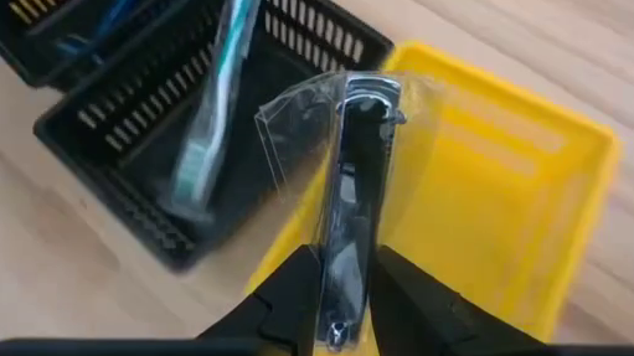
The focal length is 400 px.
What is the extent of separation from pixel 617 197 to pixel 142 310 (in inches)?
10.88

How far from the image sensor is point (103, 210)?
0.238m

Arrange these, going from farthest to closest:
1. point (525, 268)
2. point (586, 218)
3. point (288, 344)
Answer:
point (525, 268) > point (586, 218) > point (288, 344)

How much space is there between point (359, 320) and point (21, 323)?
0.219 meters

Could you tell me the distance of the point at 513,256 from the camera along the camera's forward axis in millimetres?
211

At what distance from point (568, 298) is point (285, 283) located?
20.0cm

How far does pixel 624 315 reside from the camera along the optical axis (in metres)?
0.210

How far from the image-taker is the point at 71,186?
9.59 inches

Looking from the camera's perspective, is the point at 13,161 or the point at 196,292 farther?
the point at 13,161

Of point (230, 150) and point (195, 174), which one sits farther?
point (230, 150)

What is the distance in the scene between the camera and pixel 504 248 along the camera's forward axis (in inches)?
8.56

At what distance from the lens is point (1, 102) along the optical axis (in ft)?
0.872

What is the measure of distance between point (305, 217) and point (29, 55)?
20.6cm

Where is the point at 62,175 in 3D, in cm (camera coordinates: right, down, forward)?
(-15.7, -0.2, 24.6)

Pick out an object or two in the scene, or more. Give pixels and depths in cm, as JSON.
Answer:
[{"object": "black basket", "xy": [143, 151], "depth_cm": 24.6}, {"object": "wrapped nail clipper", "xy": [352, 200], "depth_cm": 9.0}, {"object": "yellow basket", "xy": [514, 200], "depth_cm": 22.6}, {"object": "teal toothbrush", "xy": [215, 102], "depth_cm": 22.1}]

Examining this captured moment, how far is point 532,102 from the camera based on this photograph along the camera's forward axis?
7.41 inches

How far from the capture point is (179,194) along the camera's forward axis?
0.223 meters

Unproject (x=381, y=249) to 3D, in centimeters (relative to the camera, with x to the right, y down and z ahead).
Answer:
(1.6, 1.8, 10.0)
